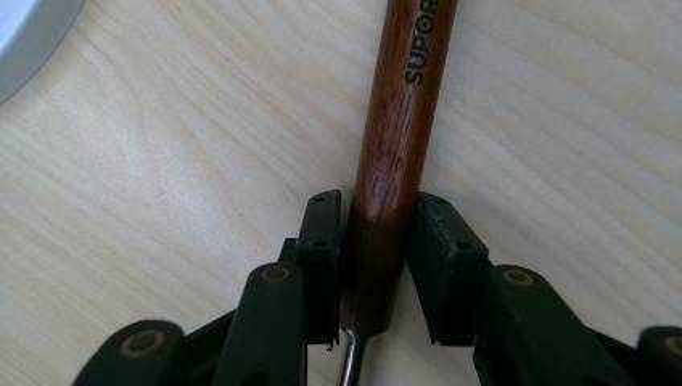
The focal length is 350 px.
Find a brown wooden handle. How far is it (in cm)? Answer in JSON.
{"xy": [415, 37], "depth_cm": 7.4}
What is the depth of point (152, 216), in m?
0.114
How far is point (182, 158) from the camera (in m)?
0.112
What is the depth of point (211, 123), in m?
0.110
